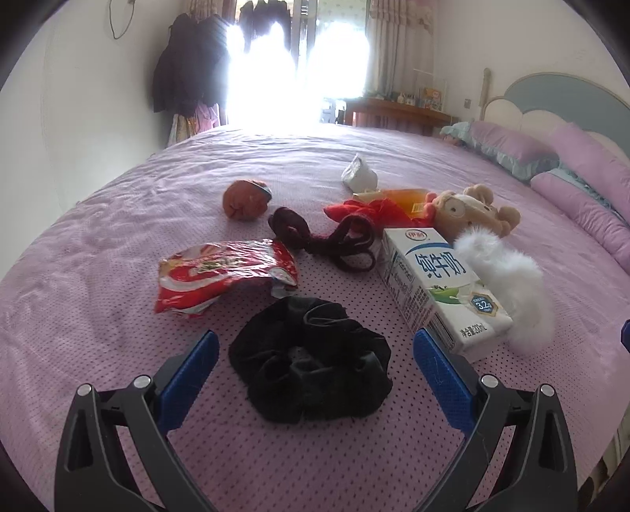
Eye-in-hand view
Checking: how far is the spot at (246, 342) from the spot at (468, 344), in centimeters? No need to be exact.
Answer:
That's roughly 11 centimeters.
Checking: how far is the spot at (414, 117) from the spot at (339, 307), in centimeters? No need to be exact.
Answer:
That's roughly 225 centimeters.
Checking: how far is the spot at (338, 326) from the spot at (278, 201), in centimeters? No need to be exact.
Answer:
That's roughly 21 centimeters.
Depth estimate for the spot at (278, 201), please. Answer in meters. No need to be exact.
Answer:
Roughly 0.29 meters from the viewpoint.
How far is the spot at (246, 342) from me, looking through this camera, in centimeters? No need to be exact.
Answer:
11 centimeters.
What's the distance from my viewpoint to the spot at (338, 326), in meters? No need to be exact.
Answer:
About 0.12 meters.
